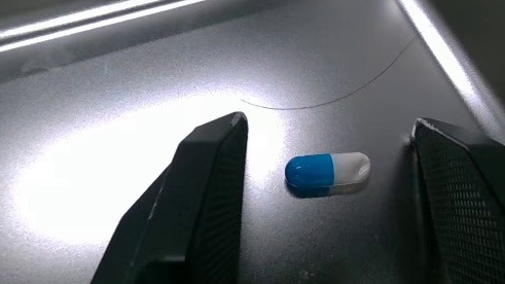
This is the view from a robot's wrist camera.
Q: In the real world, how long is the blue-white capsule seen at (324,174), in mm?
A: around 20 mm
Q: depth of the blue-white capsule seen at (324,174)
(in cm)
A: Close to 9.6 cm.
